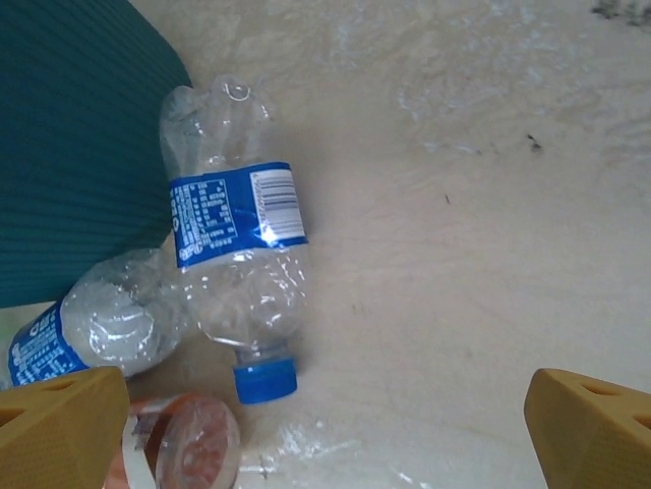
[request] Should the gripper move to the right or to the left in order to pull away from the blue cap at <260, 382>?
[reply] right
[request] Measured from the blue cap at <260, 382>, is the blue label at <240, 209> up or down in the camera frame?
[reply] up
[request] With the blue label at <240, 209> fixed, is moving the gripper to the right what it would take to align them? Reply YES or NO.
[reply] NO
